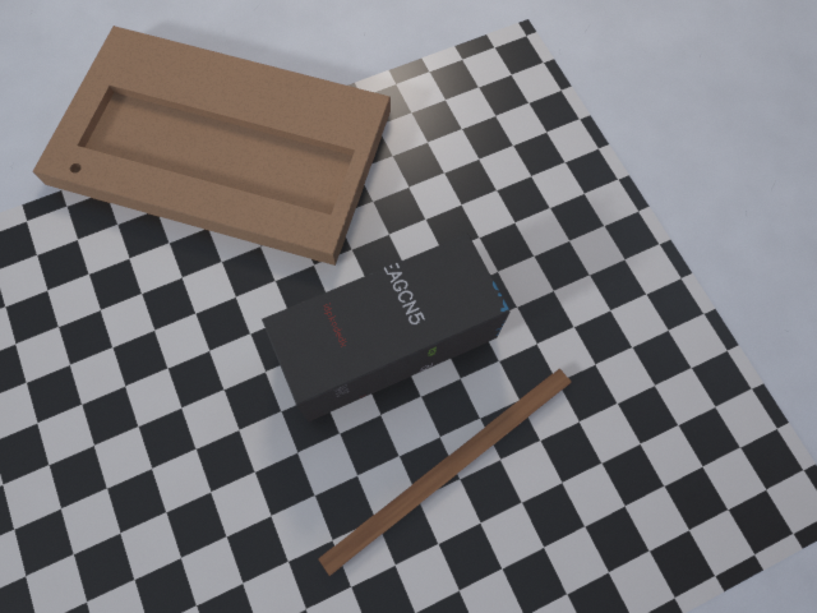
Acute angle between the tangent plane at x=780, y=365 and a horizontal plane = 0 degrees
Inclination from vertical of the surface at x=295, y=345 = 90 degrees
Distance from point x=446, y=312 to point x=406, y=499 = 4 in
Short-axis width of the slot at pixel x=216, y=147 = 2 in
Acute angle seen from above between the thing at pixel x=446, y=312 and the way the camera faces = 63 degrees
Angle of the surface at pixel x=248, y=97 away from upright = 90 degrees
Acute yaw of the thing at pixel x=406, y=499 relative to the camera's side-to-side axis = 37 degrees
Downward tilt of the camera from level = 71 degrees
